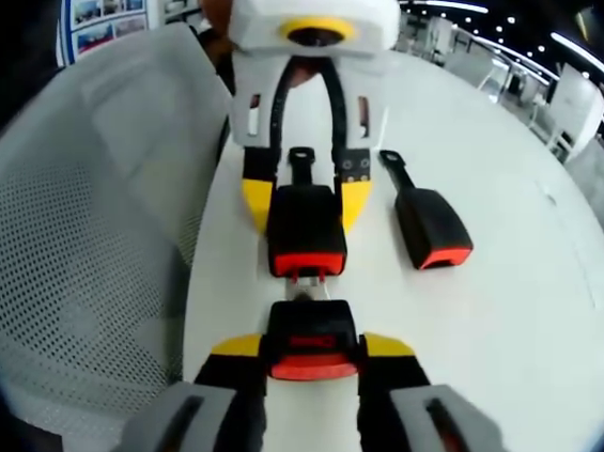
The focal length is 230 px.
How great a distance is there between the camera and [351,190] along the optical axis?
0.488ft

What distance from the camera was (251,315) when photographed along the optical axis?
137mm

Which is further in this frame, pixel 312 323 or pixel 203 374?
pixel 312 323

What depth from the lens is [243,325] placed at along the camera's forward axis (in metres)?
0.13

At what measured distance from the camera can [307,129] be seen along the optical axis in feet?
0.92

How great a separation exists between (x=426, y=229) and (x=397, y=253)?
0.03 meters

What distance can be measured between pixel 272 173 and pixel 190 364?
0.448 feet

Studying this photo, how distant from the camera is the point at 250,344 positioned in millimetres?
89

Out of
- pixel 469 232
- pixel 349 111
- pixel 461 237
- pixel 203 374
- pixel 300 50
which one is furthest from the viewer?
pixel 469 232

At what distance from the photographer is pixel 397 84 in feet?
1.58

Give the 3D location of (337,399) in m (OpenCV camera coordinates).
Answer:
(0.021, 0.103, 0.105)

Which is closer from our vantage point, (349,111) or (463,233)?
(349,111)

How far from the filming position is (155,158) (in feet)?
0.54

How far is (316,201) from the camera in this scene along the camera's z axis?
165 mm

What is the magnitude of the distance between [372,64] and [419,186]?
0.510 feet

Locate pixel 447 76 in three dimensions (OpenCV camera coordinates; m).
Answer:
(0.781, -0.828, 0.836)

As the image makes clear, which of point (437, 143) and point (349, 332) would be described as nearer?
point (349, 332)

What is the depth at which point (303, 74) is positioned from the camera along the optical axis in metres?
0.13

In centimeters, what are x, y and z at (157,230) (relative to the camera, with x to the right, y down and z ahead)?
(-11.8, 0.2, 15.8)

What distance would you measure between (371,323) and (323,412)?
6.7 cm

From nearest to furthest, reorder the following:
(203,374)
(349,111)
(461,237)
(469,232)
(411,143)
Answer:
(203,374) < (349,111) < (461,237) < (469,232) < (411,143)

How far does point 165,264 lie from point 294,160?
0.520 ft

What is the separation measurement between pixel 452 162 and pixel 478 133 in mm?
237
